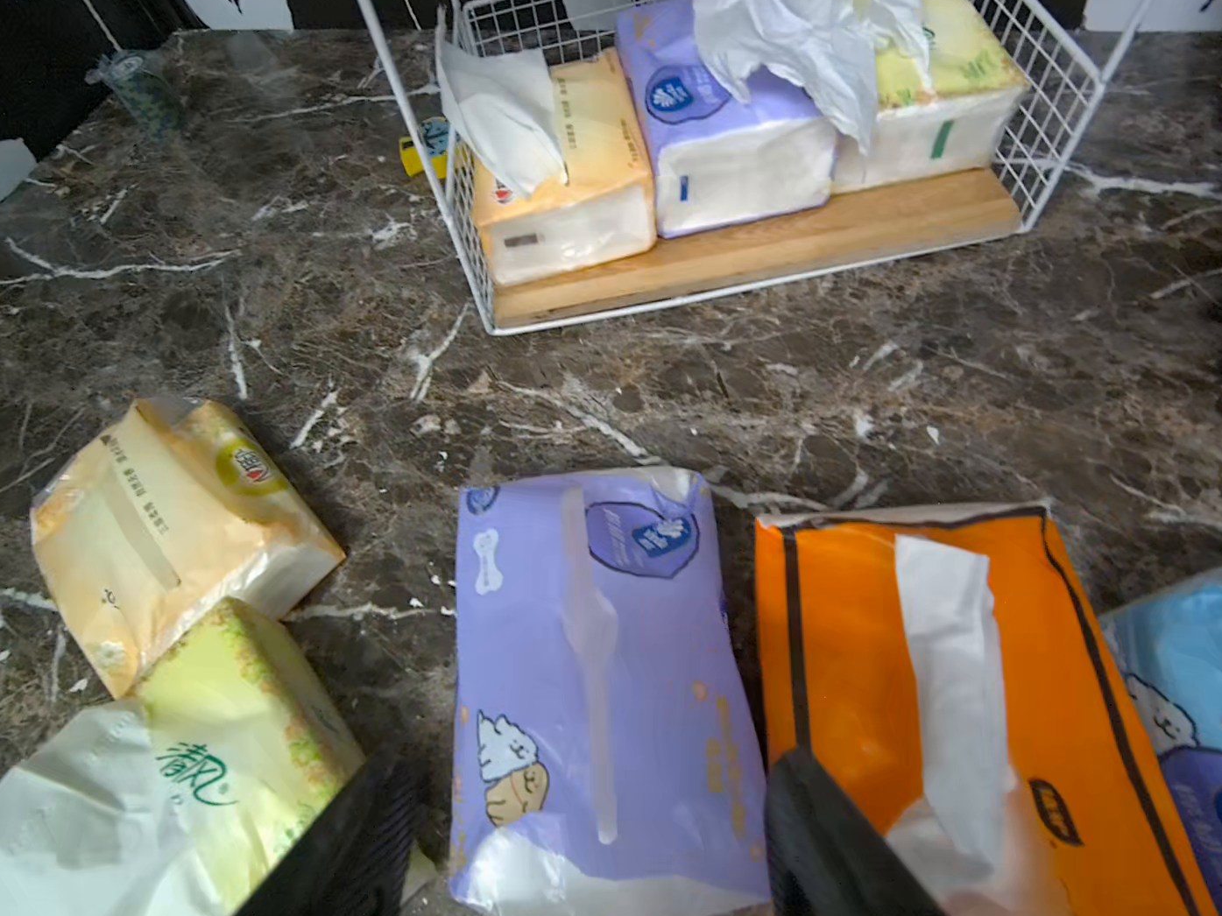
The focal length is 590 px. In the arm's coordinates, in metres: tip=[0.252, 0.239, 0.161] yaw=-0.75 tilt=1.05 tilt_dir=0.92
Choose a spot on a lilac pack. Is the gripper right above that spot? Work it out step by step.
Lilac pack: at (609, 765)
Where the gripper would land: (634, 806)
Gap right in the picture ≈ -0.007 m
Gap up in the picture ≈ 0.009 m
Picture right, in the arm's axes = (cos(yaw), sin(yaw)) = (cos(-0.75), sin(-0.75)) = (0.732, -0.682)
Picture up, in the arm's axes = (-sin(yaw), cos(yaw)) = (0.682, 0.732)
Move = gap right * picture right + gap up * picture up = -0.007 * (0.732, -0.682) + 0.009 * (0.682, 0.732) = (0.001, 0.011) m
Target = tip + move = (0.252, 0.239) + (0.001, 0.011) = (0.253, 0.250) m
Length of the move = sqrt(0.001^2 + 0.011^2) = 0.011 m
Lined up (within 0.02 m)? 0.011 < 0.02, so yes
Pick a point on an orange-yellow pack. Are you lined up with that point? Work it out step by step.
Orange-yellow pack: at (1093, 878)
Where the gripper would land: (634, 806)
Gap right in the picture ≈ 0.104 m
Gap up in the picture ≈ -0.014 m
Picture right, in the arm's axes = (cos(yaw), sin(yaw)) = (cos(-0.75), sin(-0.75)) = (0.732, -0.682)
Picture up, in the arm's axes = (-sin(yaw), cos(yaw)) = (0.682, 0.732)
Move = gap right * picture right + gap up * picture up = 0.104 * (0.732, -0.682) + (-0.014) * (0.682, 0.732) = (0.067, -0.081) m
Target = tip + move = (0.252, 0.239) + (0.067, -0.081) = (0.319, 0.158) m
Length of the move = sqrt(0.067^2 + (-0.081)^2) = 0.105 m
Lined up (within 0.02 m)? 0.105 >= 0.02, so no
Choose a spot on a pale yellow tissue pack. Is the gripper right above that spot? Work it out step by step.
Pale yellow tissue pack: at (171, 517)
Where the gripper would land: (634, 806)
Gap right in the picture ≈ -0.193 m
Gap up in the picture ≈ 0.097 m
Picture right, in the arm's axes = (cos(yaw), sin(yaw)) = (cos(-0.75), sin(-0.75)) = (0.732, -0.682)
Picture up, in the arm's axes = (-sin(yaw), cos(yaw)) = (0.682, 0.732)
Move = gap right * picture right + gap up * picture up = -0.193 * (0.732, -0.682) + 0.097 * (0.682, 0.732) = (-0.075, 0.203) m
Target = tip + move = (0.252, 0.239) + (-0.075, 0.203) = (0.177, 0.442) m
Length of the move = sqrt((-0.075)^2 + 0.203^2) = 0.216 m
Lined up (within 0.02 m)? 0.216 >= 0.02, so no
